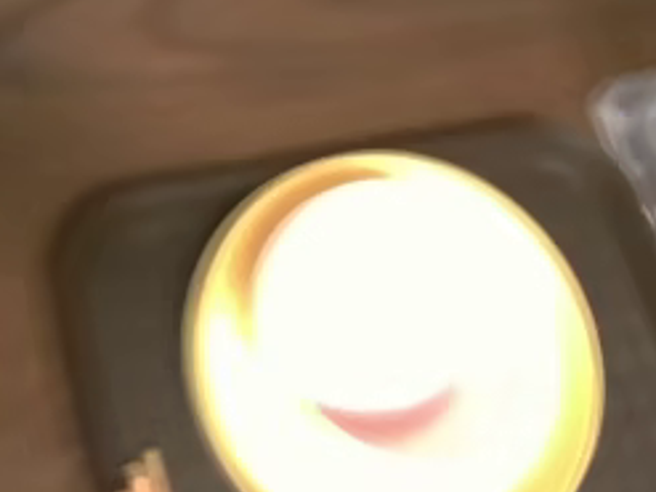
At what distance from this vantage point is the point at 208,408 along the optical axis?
0.359 metres

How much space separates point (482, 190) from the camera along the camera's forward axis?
0.431 metres

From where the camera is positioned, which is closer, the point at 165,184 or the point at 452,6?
the point at 165,184

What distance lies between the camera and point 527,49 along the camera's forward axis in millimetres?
500

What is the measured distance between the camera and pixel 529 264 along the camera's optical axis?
431 millimetres

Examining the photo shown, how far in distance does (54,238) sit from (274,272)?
0.327 ft

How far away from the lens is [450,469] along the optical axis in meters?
0.393

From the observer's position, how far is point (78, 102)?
0.400 metres

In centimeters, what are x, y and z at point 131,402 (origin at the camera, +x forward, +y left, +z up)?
(35.9, 8.4, -6.7)

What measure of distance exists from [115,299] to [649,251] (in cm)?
27.4

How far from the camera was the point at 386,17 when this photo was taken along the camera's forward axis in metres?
0.476

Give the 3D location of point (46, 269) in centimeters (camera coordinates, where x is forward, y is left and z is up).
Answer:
(36.6, 12.4, -1.1)

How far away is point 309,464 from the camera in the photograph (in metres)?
0.366

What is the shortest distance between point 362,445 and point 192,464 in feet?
0.244

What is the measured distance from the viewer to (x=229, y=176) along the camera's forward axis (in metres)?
0.409

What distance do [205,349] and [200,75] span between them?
0.472ft

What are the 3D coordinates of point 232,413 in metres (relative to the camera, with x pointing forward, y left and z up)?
(0.360, 0.041, -0.070)

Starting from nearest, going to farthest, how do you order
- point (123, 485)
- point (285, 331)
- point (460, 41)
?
point (123, 485) → point (285, 331) → point (460, 41)

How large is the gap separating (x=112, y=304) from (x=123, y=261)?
21 millimetres

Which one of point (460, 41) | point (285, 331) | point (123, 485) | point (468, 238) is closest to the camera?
point (123, 485)

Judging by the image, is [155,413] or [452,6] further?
[452,6]

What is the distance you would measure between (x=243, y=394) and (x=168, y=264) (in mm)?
69
